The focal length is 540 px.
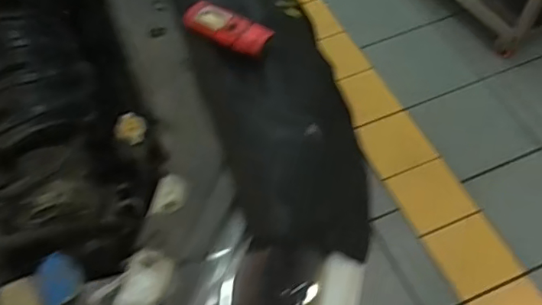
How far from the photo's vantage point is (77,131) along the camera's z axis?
2.995 feet

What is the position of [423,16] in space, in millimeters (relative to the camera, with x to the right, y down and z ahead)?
(607, -543, 2176)

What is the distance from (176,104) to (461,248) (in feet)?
3.30

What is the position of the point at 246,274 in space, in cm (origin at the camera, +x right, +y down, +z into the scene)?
(-3.1, 15.4, 69.0)

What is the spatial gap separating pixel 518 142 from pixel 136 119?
4.811ft

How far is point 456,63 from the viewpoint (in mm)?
1980

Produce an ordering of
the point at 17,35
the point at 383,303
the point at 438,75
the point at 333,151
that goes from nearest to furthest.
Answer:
1. the point at 333,151
2. the point at 17,35
3. the point at 383,303
4. the point at 438,75

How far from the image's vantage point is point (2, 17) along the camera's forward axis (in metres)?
1.00

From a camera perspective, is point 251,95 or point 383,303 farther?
point 383,303

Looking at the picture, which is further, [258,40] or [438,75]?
[438,75]

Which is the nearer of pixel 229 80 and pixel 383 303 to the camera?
pixel 229 80

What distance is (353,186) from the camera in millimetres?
871

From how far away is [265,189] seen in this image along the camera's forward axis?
0.73 metres

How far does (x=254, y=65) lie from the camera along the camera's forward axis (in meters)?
0.86

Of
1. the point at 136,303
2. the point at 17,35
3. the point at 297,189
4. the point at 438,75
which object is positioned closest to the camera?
the point at 136,303

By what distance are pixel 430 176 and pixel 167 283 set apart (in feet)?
3.86

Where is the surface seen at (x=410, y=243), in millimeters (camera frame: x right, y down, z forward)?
(392, 256, 1559)

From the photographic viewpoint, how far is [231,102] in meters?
0.82

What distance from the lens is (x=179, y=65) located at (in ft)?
2.87

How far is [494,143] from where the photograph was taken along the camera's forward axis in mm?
1898

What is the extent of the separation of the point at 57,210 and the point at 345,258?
0.46 m

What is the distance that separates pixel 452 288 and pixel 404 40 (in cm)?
90.1

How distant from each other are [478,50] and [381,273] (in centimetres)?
99.6
